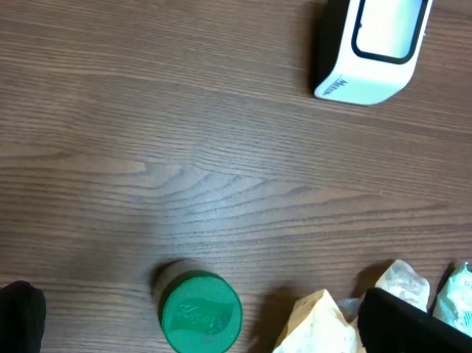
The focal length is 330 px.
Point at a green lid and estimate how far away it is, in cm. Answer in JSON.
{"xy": [202, 308], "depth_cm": 25.9}
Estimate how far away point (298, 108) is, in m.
0.382
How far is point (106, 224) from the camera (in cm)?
33.2
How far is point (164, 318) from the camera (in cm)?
25.3
